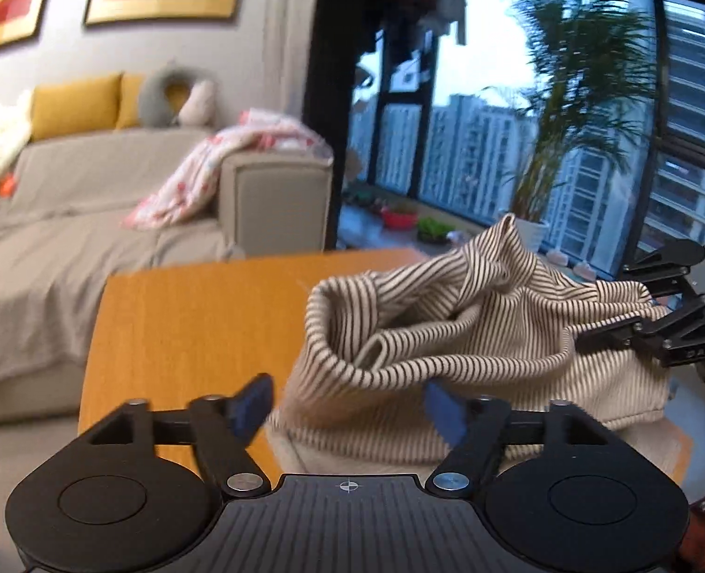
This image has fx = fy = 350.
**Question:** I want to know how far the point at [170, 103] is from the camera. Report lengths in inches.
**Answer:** 41.7

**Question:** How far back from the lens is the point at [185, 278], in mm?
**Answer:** 438

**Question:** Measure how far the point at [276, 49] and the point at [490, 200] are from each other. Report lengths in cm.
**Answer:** 204.9

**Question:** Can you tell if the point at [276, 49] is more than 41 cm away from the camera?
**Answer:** Yes.

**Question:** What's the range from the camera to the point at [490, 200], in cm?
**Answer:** 254.4

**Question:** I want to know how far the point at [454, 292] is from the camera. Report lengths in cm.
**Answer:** 17.9

